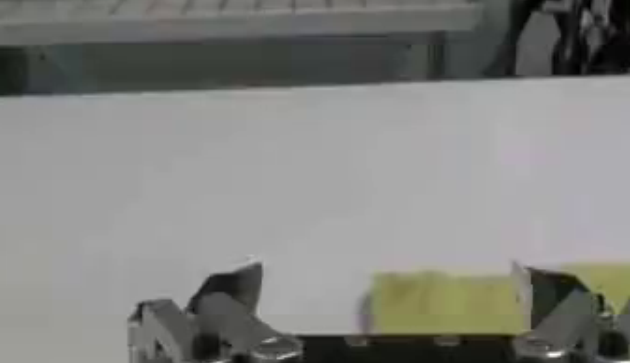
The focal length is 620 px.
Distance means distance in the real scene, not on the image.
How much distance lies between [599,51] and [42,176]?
3.175 ft

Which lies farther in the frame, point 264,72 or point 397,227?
point 264,72

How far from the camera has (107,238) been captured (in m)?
0.357

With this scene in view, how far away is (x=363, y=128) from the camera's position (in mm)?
465

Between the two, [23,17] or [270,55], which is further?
[270,55]

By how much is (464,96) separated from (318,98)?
123 mm

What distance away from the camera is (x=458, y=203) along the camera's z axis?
0.376m

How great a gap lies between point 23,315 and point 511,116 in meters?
0.358

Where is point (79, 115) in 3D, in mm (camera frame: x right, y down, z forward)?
(-186, -53, 498)

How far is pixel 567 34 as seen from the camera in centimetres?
110.4

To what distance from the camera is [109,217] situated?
0.375 metres

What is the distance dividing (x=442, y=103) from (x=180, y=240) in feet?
0.827

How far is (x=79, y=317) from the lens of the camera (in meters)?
0.304

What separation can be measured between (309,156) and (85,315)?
182mm

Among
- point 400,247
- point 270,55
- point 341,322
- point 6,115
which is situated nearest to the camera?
point 341,322

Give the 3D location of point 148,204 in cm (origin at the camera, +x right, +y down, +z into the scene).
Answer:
(-10.0, 1.3, 38.6)

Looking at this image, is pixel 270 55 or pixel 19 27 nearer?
pixel 19 27

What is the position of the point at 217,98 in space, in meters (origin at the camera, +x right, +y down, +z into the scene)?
(-0.080, -0.070, 0.520)

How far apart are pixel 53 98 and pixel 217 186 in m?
0.215

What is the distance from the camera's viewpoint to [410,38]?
129.2cm

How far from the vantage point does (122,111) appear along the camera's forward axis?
0.503 meters

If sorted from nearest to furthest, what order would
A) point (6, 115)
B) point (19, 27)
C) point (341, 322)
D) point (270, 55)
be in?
1. point (341, 322)
2. point (6, 115)
3. point (19, 27)
4. point (270, 55)

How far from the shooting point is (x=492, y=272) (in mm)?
319
